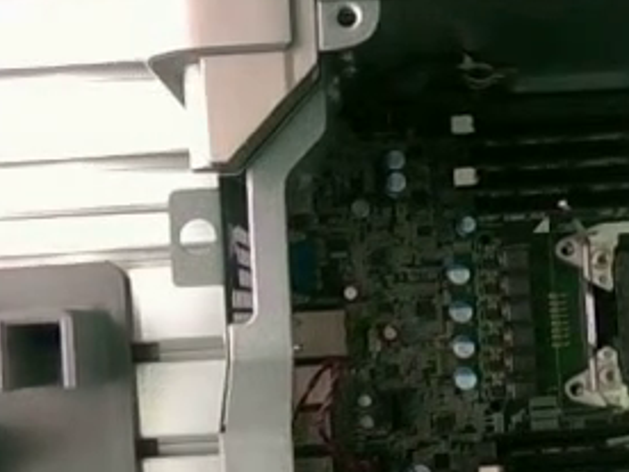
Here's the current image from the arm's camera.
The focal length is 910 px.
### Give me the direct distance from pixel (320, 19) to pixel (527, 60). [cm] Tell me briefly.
distance from pixel (320, 19) to pixel (527, 60) is roughly 12.1 cm

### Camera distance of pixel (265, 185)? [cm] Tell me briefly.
In this image, the depth of pixel (265, 185) is roughly 22.9 cm.

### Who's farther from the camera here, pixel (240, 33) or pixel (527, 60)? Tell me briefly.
Of pixel (240, 33) and pixel (527, 60), the one with the larger depth is pixel (527, 60).

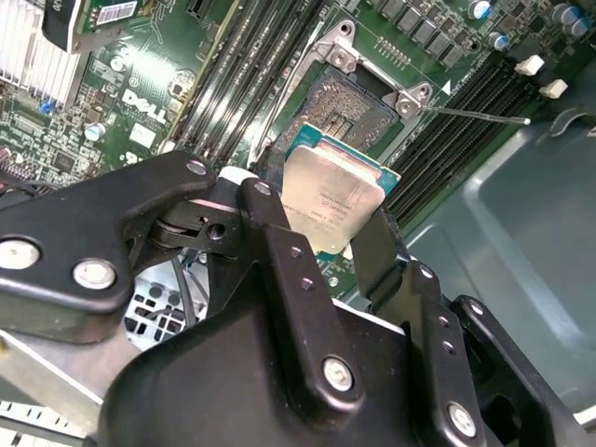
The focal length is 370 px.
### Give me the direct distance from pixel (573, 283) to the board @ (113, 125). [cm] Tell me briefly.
distance from pixel (573, 283) to the board @ (113, 125) is roughly 25.2 cm

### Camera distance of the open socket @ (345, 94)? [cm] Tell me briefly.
In this image, the depth of the open socket @ (345, 94) is roughly 20.7 cm.

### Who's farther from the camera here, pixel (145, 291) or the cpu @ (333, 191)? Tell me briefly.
Of pixel (145, 291) and the cpu @ (333, 191), the one with the larger depth is pixel (145, 291).

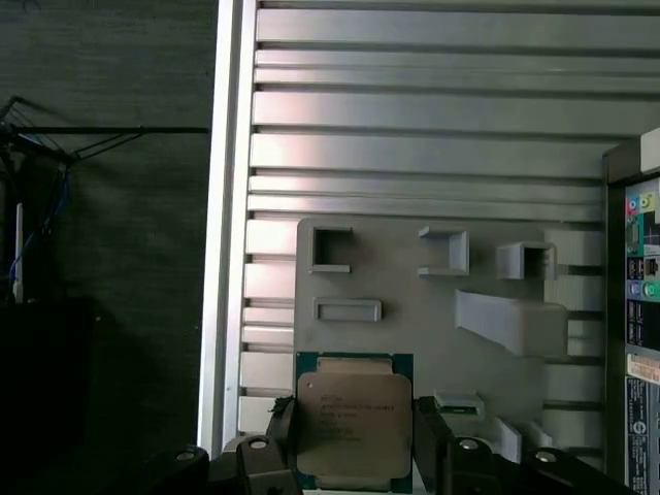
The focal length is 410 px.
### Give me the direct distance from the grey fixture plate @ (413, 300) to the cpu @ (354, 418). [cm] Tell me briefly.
distance from the grey fixture plate @ (413, 300) to the cpu @ (354, 418) is roughly 21.8 cm

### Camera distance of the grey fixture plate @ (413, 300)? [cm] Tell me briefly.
In this image, the depth of the grey fixture plate @ (413, 300) is roughly 35.9 cm.

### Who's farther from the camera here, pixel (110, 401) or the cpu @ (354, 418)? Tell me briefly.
Of pixel (110, 401) and the cpu @ (354, 418), the one with the larger depth is pixel (110, 401).

